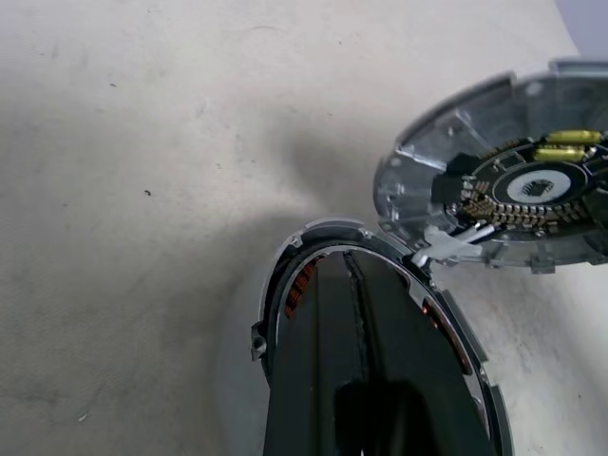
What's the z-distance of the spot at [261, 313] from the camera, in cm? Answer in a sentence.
In this image, the depth of the spot at [261, 313] is roughly 11.8cm.
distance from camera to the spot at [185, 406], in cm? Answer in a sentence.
Relative to the camera, the spot at [185, 406] sits at a depth of 11.1cm.
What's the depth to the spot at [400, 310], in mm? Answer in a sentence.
The spot at [400, 310] lies at roughly 69mm from the camera.
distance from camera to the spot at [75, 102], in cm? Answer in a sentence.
The z-distance from the camera to the spot at [75, 102] is 12.3cm.
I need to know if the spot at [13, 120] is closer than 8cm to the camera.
No
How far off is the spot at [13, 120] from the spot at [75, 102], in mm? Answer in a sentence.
distance from the spot at [75, 102] to the spot at [13, 120] is roughly 19mm
